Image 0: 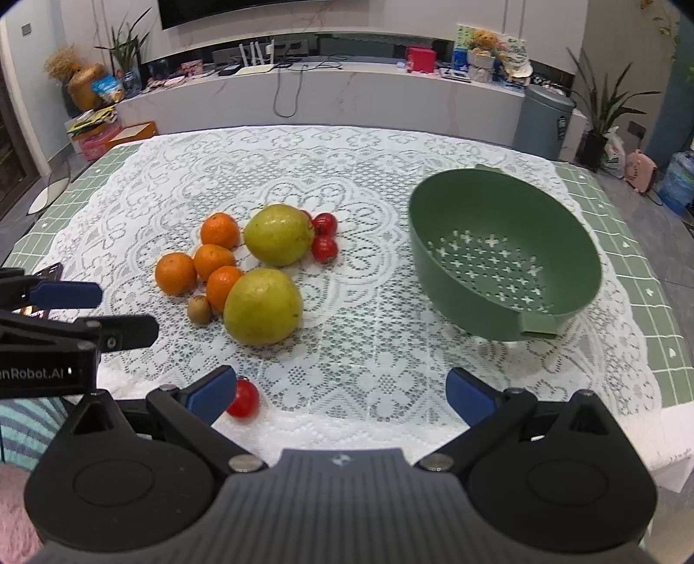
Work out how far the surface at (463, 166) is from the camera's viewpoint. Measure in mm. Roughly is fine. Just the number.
484
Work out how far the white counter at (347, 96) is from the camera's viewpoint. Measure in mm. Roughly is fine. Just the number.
1409
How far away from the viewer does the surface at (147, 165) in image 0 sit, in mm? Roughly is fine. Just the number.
534
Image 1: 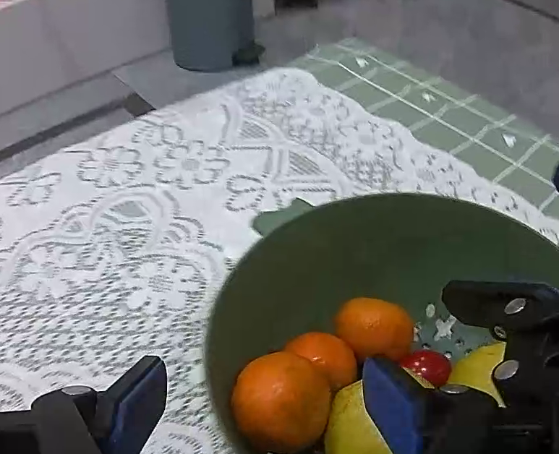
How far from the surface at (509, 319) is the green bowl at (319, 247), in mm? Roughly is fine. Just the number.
153
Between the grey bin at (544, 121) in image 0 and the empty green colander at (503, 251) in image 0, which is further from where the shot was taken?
grey bin
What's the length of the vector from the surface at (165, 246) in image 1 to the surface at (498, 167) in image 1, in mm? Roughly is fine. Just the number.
290
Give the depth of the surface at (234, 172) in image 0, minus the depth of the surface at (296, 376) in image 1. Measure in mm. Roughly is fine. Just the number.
252
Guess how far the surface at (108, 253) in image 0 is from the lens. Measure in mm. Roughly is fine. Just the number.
372
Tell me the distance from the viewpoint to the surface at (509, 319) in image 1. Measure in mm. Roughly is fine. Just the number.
148
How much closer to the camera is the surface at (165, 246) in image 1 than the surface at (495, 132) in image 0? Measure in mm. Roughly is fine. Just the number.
1023
